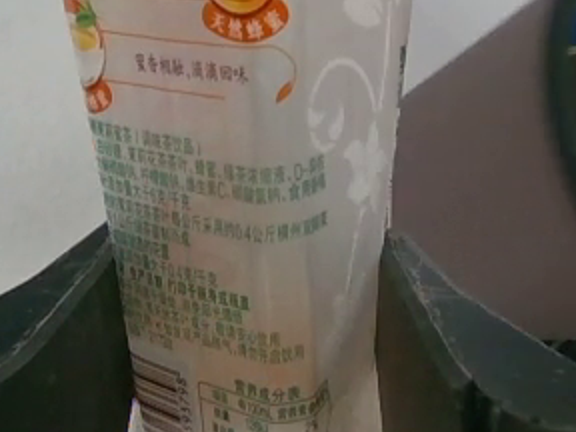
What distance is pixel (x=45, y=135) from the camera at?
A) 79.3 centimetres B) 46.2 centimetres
B

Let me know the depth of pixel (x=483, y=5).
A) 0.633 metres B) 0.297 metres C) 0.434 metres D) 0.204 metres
A

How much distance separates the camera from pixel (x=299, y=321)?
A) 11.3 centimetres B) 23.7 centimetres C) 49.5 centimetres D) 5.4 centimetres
A

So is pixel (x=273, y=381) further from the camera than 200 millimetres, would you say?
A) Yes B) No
B

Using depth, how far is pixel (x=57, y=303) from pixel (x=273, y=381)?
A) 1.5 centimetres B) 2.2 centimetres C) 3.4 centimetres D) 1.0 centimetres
C

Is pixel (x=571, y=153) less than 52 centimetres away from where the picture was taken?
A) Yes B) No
A

